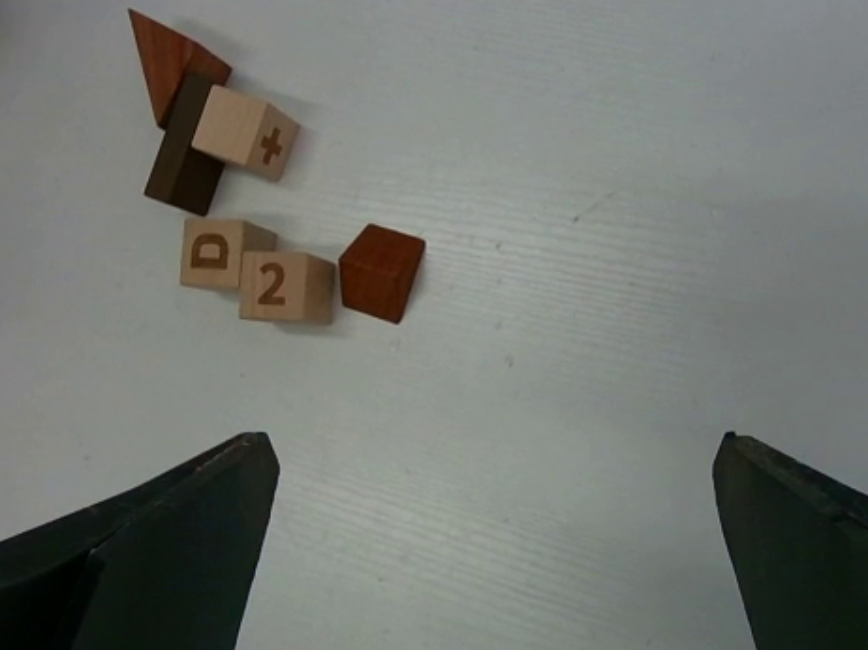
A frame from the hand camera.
Operator: Knock the dark brown block at [181, 162] into the red-brown cube at [382, 271]: which way does the red-brown cube at [382, 271] go on camera, left or right?
Robot: right
Operator: If arms enter from the left and right edges of the photo and the nearer arm always does the grasp, should the left arm take the red-brown wedge?
Robot: yes
Operator: Which way, leftward or rightward in the camera's view, must the red-brown cube at [382, 271] be slid to knock into the red-brown wedge?
Robot: leftward
Operator: Which of the red-brown cube at [382, 271] or the red-brown wedge would a wiper moving upward from the image's bottom border reach sooner?
Robot: the red-brown cube
